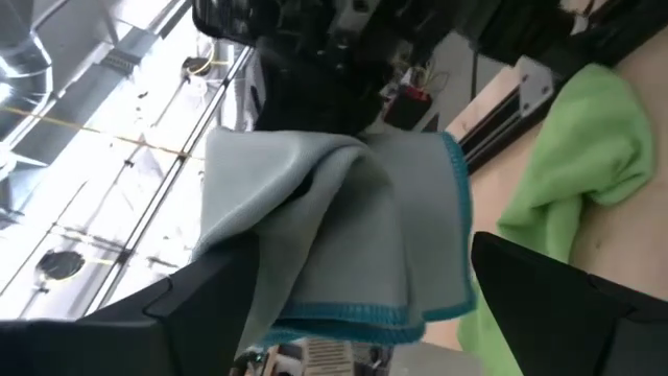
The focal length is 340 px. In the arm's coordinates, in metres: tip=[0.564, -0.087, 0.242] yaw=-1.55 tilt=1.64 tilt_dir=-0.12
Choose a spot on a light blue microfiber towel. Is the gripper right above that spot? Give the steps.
Light blue microfiber towel: at (351, 204)
Going straight down, the gripper lands at: (367, 249)
Offset right in the picture ≈ 0.009 m, after correcting for the viewing angle (in raw pixels, the point is left of the landing spot)
Offset up in the picture ≈ 0.009 m
Picture right, in the arm's axes = (cos(yaw), sin(yaw)) = (cos(-1.55), sin(-1.55)) = (0.021, -1.000)
Picture up, in the arm's axes = (-sin(yaw), cos(yaw)) = (1.000, 0.021)
Move = offset right * picture right + offset up * picture up = 0.009 * (0.021, -1.000) + 0.009 * (1.000, 0.021) = (0.009, -0.009) m
New position = tip + move = (0.564, -0.087) + (0.009, -0.009) = (0.573, -0.096) m
Distance to move = sqrt(0.009^2 + (-0.009)^2) = 0.013 m
Lined up (within 0.02 m)? 0.013 < 0.02, so yes
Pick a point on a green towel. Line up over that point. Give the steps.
Green towel: at (592, 157)
Going straight down, the gripper lands at: (367, 249)
Offset right in the picture ≈ 0.098 m
Offset up in the picture ≈ 0.189 m
Picture right, in the arm's axes = (cos(yaw), sin(yaw)) = (cos(-1.55), sin(-1.55)) = (0.021, -1.000)
Picture up, in the arm's axes = (-sin(yaw), cos(yaw)) = (1.000, 0.021)
Move = offset right * picture right + offset up * picture up = 0.098 * (0.021, -1.000) + 0.189 * (1.000, 0.021) = (0.191, -0.094) m
New position = tip + move = (0.564, -0.087) + (0.191, -0.094) = (0.755, -0.181) m
Distance to move = sqrt(0.191^2 + (-0.094)^2) = 0.213 m
Lined up before the move (within 0.02 m)? 0.213 >= 0.02, so no
